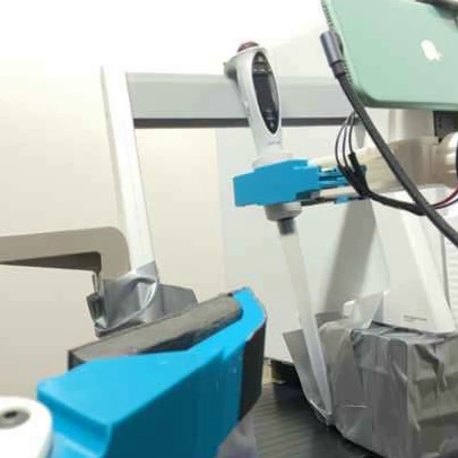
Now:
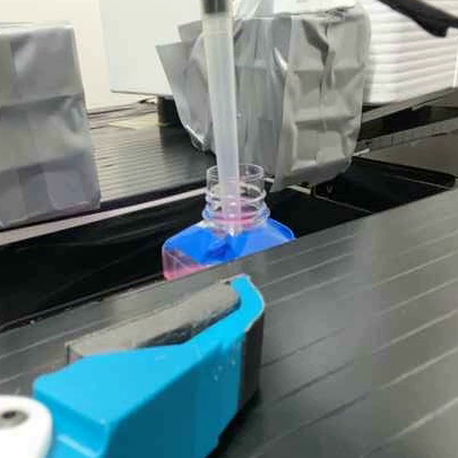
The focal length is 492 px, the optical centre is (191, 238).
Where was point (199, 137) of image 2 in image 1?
[322, 412]
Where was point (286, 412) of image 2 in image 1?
out of view
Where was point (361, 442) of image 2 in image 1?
out of view
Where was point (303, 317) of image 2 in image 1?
out of view
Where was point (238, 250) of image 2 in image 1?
out of view
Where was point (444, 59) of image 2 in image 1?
out of view
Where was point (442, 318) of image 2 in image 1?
out of view
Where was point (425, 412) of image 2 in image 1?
out of view
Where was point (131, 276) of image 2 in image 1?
out of view
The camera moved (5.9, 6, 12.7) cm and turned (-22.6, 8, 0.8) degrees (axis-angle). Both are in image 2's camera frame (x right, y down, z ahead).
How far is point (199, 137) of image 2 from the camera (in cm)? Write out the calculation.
Same point in image 1: (322, 412)
Lens distortion: small
Corrected for the turn = (322, 412) rotated by (22.6, -8, -0.8) degrees = (246, 208)
Parallax in y = 208 - 137 = 71 px
Pixels from centre = 208 - 238 = -30 px
Depth = (focal length * move down - pixels from centre * move ahead) / parallax = (492 * 6 - (-30) * 12.7) / 71 = (2952 - (-381)) / 71 = 3333 / 71 = 46.9 cm
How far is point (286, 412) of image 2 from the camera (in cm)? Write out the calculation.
Same point in image 1: out of view, so can't triangulate
Estimated depth: about 15.1 cm
